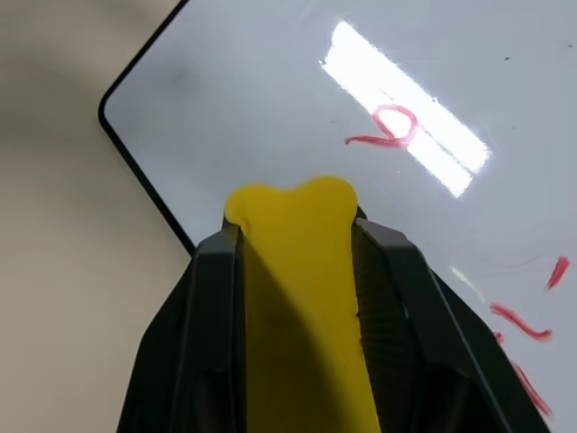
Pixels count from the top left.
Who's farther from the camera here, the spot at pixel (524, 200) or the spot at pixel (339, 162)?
I'd go with the spot at pixel (339, 162).
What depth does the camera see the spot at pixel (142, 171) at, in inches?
Somewhere near 8.7 inches.
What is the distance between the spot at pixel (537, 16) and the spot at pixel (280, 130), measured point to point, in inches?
4.0 inches
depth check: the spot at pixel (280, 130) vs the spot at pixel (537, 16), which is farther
It's the spot at pixel (280, 130).
